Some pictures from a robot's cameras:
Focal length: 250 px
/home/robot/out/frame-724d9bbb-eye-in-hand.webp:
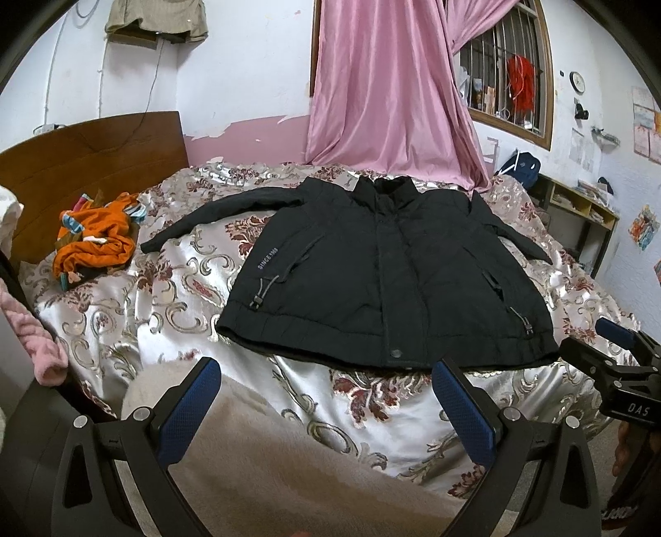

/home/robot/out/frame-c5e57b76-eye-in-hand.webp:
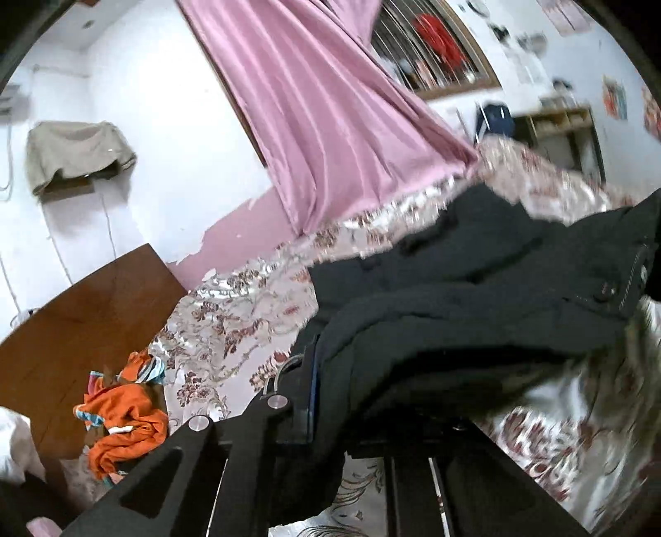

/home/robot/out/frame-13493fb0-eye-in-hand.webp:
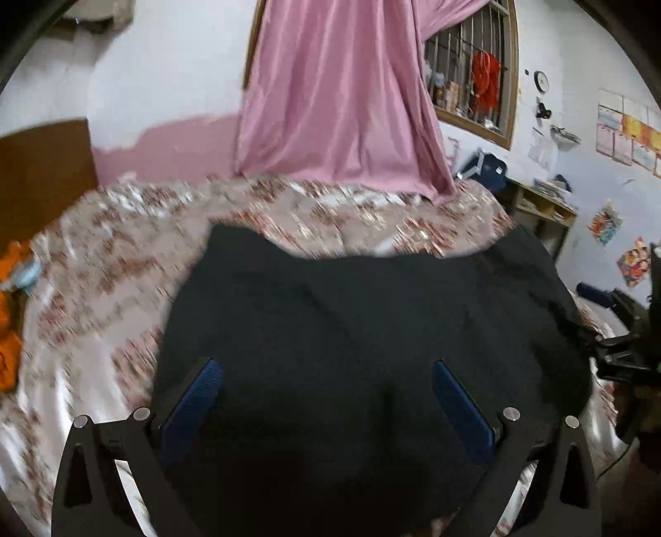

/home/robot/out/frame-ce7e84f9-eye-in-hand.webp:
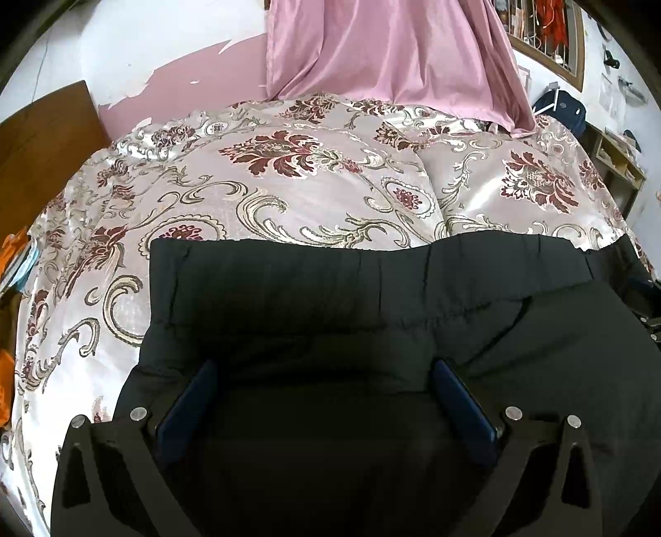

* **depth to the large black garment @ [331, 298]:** 125 mm
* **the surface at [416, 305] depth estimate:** 131 mm
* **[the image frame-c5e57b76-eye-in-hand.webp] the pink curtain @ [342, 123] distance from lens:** 1160 mm
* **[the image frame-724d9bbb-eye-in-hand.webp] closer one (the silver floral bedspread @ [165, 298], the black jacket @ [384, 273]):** the silver floral bedspread
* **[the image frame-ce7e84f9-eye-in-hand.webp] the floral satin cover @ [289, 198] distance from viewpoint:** 225 mm
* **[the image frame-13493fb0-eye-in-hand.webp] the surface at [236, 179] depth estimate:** 909 mm
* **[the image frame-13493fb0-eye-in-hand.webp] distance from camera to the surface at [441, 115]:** 1141 mm
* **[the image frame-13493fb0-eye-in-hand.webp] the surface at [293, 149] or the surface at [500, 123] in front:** the surface at [293, 149]
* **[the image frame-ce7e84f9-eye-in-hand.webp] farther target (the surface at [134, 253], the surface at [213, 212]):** the surface at [213, 212]
